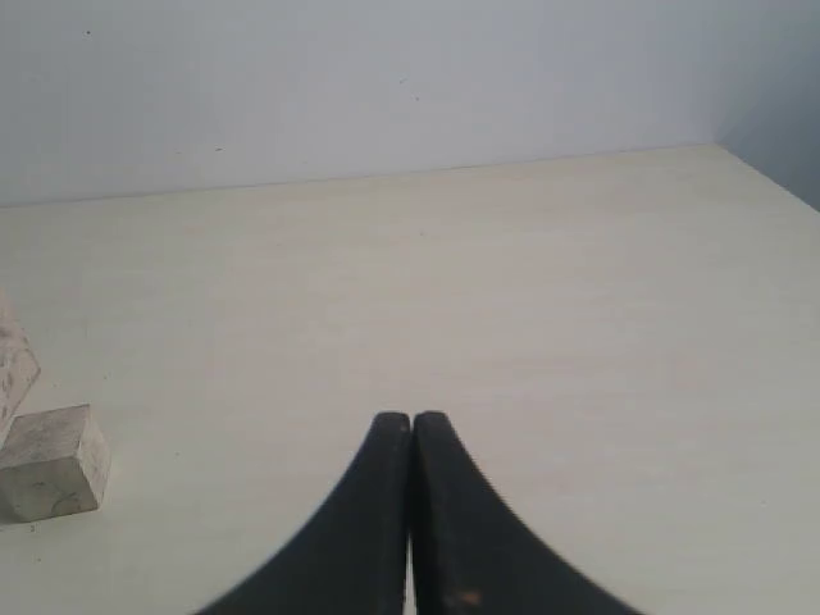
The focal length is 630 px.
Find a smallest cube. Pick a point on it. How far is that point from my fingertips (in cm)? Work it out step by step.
Where the fingertips would meet: at (416, 461), depth ≈ 12.0 cm
Smallest cube: at (50, 463), depth ≈ 30.7 cm
Forward = object depth − fingertip depth = 30.7 − 12.0 = 18.7 cm
Right of the fingertips ≈ -17.4 cm
Down from the fingertips ≈ 5.3 cm
Distance = √(forward² + right² + down²) = √(18.7² + (-17.4)² + 5.3²) = 26.1 cm
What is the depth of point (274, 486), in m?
0.339
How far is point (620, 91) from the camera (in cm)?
66.3
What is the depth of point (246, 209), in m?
0.618
